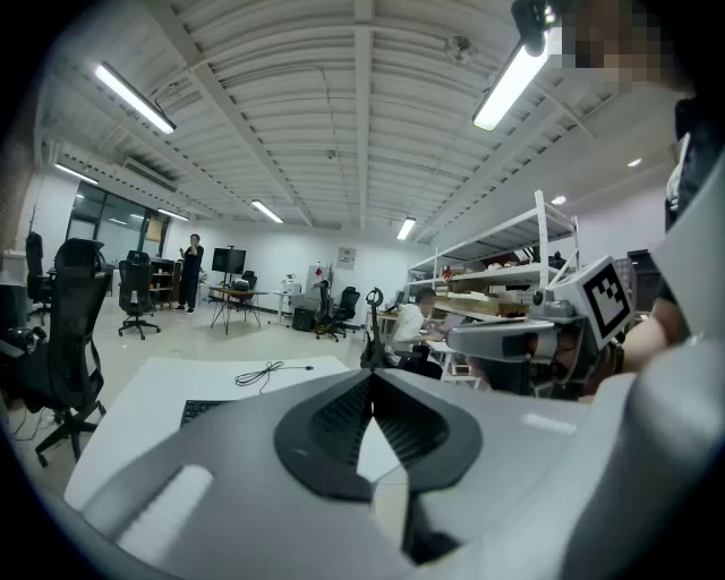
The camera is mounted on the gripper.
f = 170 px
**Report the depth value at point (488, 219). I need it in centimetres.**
Roughly 227.3cm

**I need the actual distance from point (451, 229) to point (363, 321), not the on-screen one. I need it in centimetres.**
Roughly 305.1cm

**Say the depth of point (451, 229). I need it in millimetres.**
Roughly 3517mm

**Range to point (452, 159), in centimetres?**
Roughly 173.7cm

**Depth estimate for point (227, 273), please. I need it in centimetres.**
Roughly 420.5cm

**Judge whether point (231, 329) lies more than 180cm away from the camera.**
Yes

